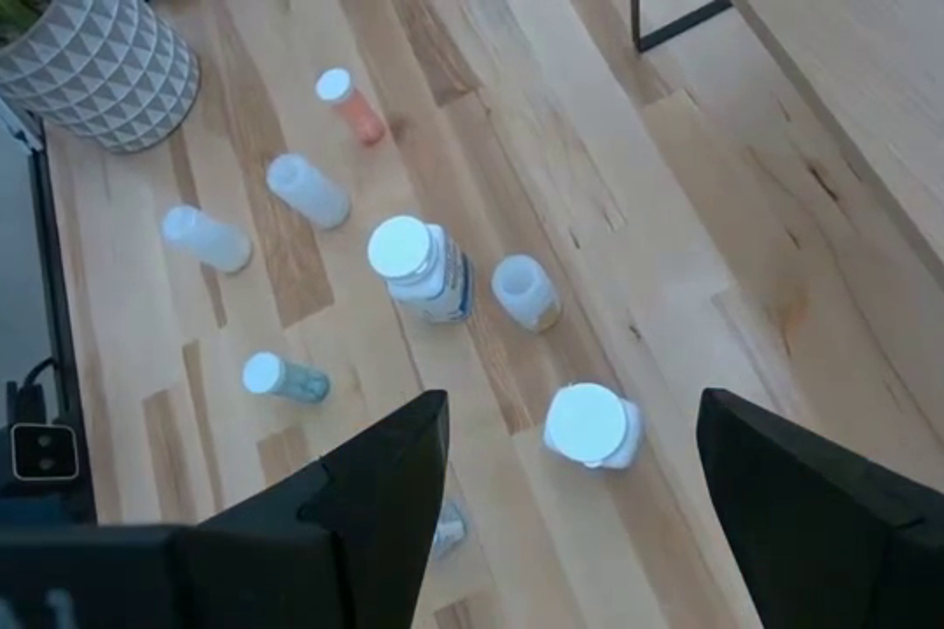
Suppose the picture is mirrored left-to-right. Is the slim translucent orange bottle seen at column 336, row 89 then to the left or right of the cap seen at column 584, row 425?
right

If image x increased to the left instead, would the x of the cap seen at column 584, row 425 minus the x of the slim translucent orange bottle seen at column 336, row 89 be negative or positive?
negative

